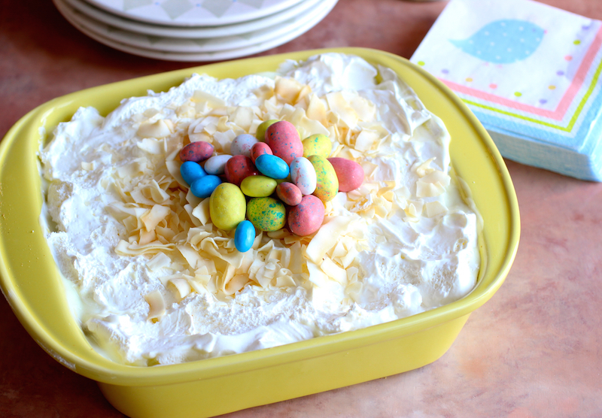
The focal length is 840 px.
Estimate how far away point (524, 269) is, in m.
0.58
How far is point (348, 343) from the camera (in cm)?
43.5
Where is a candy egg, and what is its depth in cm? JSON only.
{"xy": [227, 206], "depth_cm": 46.9}
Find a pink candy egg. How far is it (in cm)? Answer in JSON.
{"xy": [284, 140], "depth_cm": 48.6}
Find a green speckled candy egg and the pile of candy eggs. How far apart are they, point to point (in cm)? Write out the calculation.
Green speckled candy egg: pixel (324, 179), depth ≈ 47.9 cm
Pile of candy eggs: pixel (268, 181), depth ≈ 47.2 cm
Difference in the image plane ≈ 3.2 cm
Depth difference = 47.9 - 47.2 = 0.7 cm
Straight-line distance = sqrt(difference in the image plane^2 + depth difference^2) = sqrt(3.2^2 + 0.7^2) = 3.3 cm
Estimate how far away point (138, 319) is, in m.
0.46
